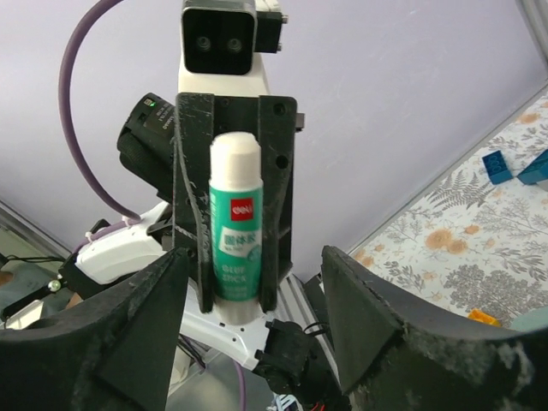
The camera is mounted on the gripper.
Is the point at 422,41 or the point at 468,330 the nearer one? point at 468,330
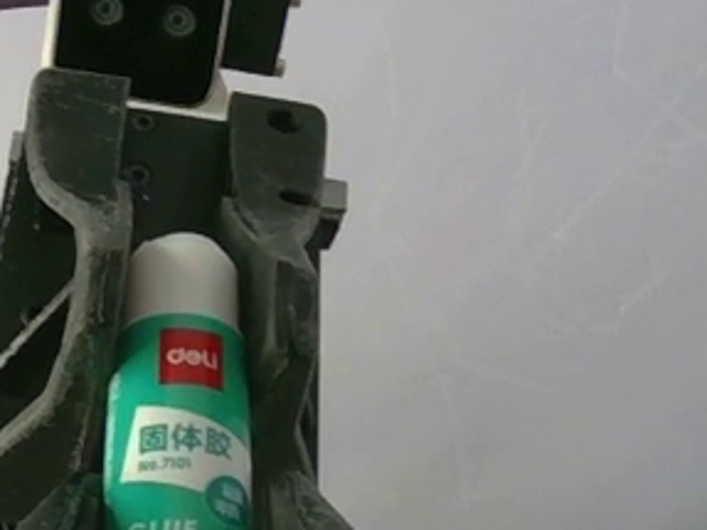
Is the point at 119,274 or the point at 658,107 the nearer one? point at 119,274
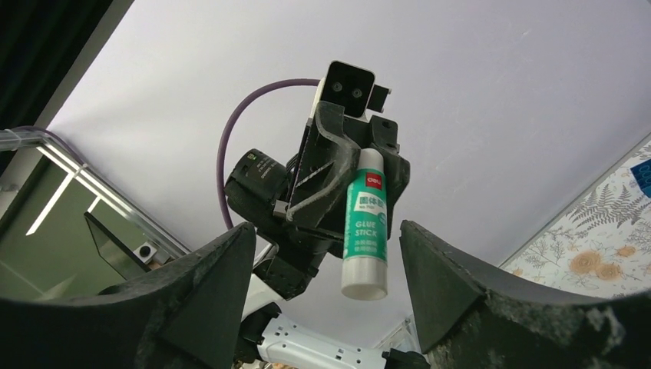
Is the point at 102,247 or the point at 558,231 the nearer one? point at 558,231
